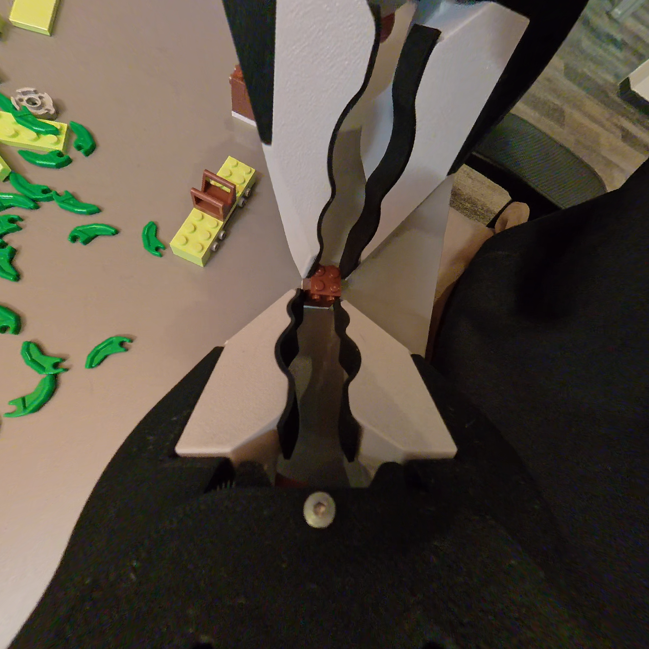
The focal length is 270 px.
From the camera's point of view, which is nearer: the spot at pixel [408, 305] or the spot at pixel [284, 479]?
spot at pixel [284, 479]

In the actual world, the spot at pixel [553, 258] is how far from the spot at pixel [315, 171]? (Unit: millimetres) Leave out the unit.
160

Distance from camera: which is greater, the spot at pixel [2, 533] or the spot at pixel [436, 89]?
spot at pixel [2, 533]

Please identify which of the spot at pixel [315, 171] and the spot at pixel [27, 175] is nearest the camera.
spot at pixel [315, 171]

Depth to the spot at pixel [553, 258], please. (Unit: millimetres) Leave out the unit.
165

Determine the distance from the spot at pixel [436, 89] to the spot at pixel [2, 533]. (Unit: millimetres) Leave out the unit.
210

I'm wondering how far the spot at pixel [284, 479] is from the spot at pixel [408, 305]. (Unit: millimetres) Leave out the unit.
123

